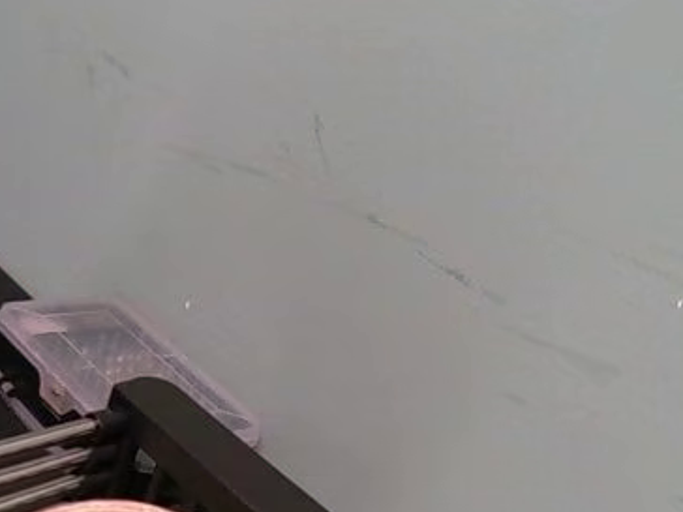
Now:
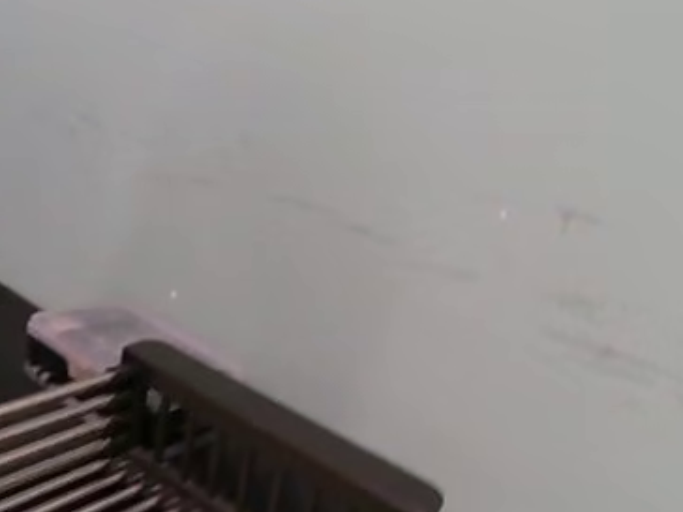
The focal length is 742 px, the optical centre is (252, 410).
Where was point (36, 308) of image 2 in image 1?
[14, 289]
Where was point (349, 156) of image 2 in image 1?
[461, 178]
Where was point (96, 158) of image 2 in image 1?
[114, 116]
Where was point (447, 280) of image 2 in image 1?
[571, 373]
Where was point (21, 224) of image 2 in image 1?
[10, 178]
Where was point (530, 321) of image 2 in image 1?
out of view
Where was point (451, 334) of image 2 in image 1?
[560, 445]
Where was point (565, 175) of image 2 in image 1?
out of view
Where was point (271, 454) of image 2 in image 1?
out of view
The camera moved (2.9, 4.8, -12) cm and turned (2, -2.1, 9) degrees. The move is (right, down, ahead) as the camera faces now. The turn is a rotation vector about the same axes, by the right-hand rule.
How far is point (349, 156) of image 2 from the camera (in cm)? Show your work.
Match in image 1: (461, 178)
Lens distortion: small
Corrected for the turn = (461, 178) rotated by (-2, 2.1, -9) degrees = (451, 172)
Disparity in x = 451 − 349 = 102 px
Pixels from centre = 451 − 252 = 199 px
Depth = (focal length × move right − pixels from centre × move ahead) ÷ disparity = (742 × 2.9 − 199 × (-12)) ÷ 102 = (2151.8 − (-2388)) ÷ 102 = 4539.8 ÷ 102 = 44.5 cm
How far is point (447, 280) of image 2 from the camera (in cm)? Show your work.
Match in image 1: (571, 373)
Lens distortion: small
Corrected for the turn = (571, 373) rotated by (-2, 2.1, -9) degrees = (595, 346)
Disparity in x = 595 − 447 = 148 px
Pixels from centre = 595 − 252 = 343 px
Depth = (focal length × move right − pixels from centre × move ahead) ÷ disparity = (742 × 2.9 − 343 × (-12)) ÷ 148 = (2151.8 − (-4116)) ÷ 148 = 6267.8 ÷ 148 = 42.4 cm
